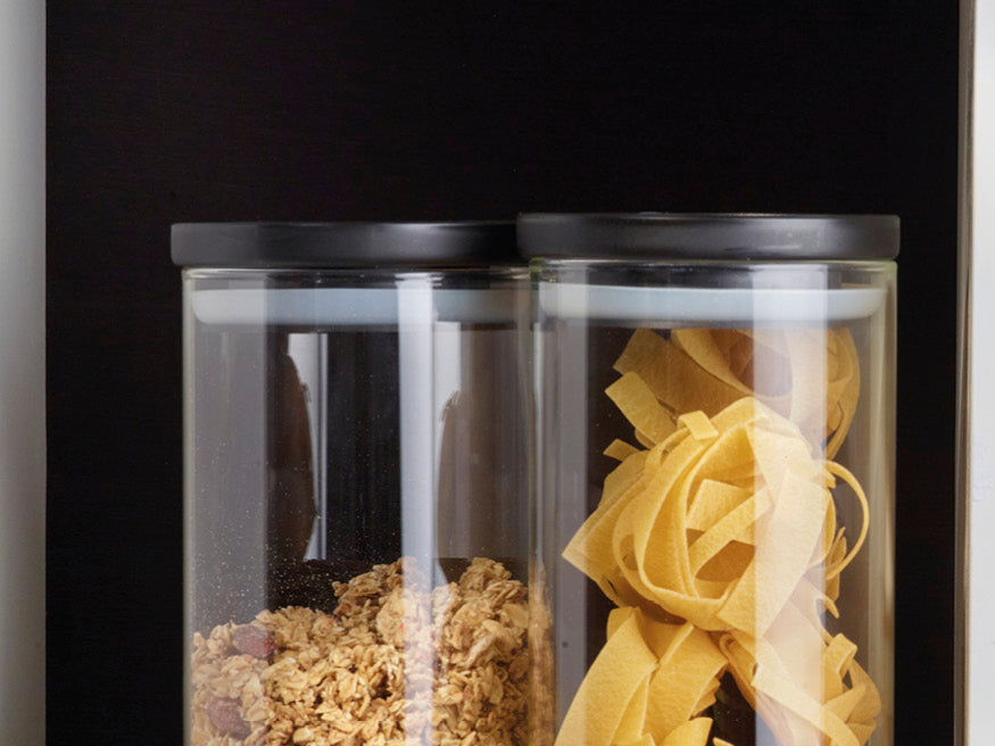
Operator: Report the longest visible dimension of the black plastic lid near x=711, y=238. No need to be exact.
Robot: Around 11 centimeters
